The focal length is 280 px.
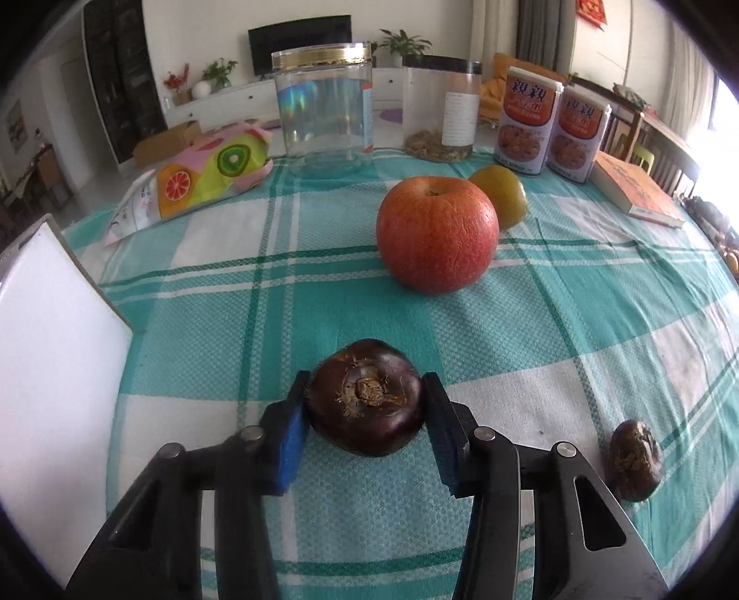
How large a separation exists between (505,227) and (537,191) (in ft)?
0.357

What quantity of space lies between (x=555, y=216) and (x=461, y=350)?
0.597 ft

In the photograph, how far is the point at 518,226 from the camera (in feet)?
0.648

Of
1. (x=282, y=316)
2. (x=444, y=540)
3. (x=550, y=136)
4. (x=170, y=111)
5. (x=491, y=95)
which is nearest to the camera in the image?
(x=444, y=540)

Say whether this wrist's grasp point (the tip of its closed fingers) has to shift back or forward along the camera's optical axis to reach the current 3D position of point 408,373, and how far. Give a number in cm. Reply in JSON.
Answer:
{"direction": "back", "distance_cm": 2.8}

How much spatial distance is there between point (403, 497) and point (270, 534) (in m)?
0.058

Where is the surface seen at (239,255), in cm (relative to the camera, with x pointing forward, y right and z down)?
(18.2, -8.7, -3.5)

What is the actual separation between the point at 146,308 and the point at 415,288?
0.180 m

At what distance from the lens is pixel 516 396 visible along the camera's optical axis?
11.9 cm

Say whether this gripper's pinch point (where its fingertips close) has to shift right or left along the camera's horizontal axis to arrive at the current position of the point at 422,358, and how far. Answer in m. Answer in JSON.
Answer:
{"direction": "right", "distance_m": 0.027}

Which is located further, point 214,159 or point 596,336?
point 214,159

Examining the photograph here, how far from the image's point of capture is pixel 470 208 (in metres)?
0.123

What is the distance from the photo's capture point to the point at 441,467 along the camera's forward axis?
0.078m

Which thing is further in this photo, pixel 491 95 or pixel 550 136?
pixel 491 95

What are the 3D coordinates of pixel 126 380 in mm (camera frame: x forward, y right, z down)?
(123, -145, 45)

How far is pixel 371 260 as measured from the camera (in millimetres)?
175

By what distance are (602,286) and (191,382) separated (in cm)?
27.8

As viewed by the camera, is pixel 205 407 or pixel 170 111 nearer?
pixel 205 407

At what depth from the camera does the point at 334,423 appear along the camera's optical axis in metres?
0.092

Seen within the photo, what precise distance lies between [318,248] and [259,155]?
12.6 cm

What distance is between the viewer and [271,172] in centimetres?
25.6

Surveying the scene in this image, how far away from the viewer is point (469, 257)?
129 millimetres

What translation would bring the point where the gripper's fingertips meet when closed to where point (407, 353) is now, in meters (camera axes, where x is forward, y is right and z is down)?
(0.006, 0.020, -0.012)

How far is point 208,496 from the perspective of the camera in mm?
92

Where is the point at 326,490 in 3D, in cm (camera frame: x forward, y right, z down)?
(9.8, -1.6, 7.5)

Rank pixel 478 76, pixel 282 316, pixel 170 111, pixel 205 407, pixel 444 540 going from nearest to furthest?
pixel 444 540 < pixel 205 407 < pixel 282 316 < pixel 478 76 < pixel 170 111

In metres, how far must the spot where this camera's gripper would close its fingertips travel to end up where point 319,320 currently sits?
0.040
